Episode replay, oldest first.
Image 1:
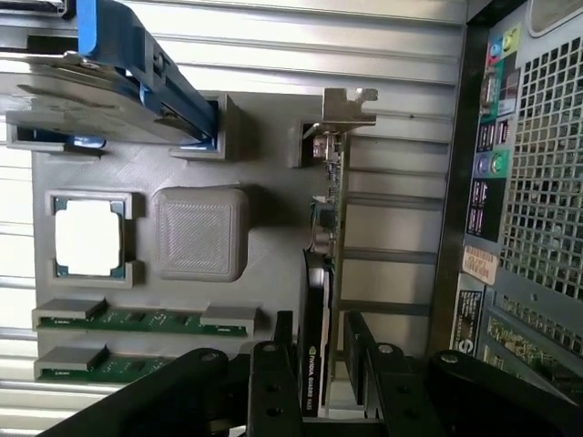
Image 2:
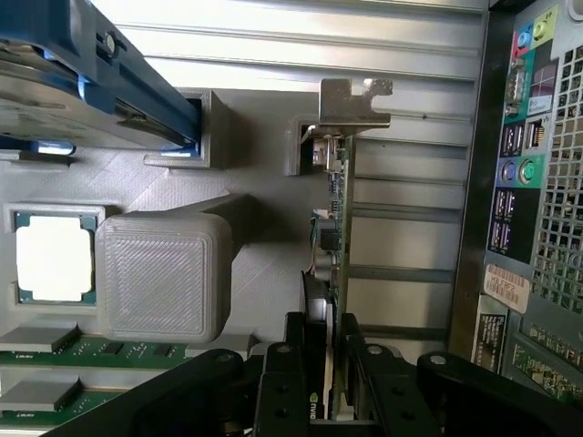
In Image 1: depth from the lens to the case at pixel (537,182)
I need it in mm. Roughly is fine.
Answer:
Maybe 175 mm.
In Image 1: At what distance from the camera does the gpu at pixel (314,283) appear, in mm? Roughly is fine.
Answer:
It's roughly 179 mm from the lens.
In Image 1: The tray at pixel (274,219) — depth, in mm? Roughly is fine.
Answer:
249 mm.
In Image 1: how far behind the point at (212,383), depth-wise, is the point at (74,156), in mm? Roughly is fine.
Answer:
That's about 150 mm.
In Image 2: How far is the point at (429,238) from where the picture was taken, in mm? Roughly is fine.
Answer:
Roughly 227 mm.
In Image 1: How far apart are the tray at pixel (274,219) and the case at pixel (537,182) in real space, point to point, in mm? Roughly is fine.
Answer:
They're about 154 mm apart.
